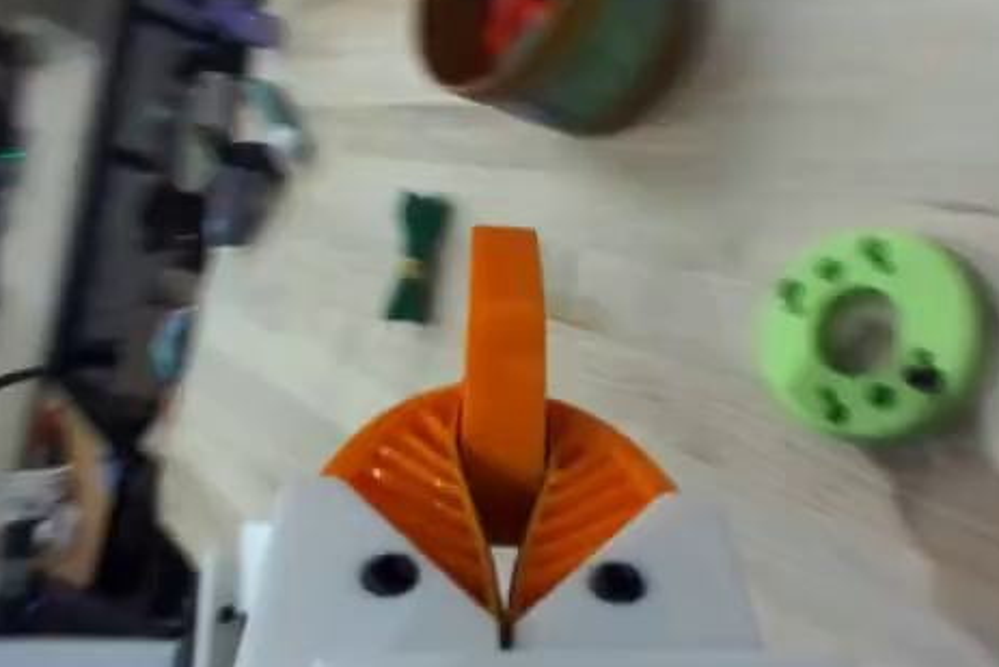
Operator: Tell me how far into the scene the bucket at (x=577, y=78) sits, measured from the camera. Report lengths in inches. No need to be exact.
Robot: 16in.
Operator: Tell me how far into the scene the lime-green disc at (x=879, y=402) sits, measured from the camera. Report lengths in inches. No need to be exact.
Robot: 13in.
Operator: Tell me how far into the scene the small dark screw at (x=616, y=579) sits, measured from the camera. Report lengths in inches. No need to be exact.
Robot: 5in.
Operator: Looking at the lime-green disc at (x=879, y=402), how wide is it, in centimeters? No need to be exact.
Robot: 9cm.
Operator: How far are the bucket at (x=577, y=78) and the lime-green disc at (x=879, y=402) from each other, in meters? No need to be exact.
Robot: 0.22m.
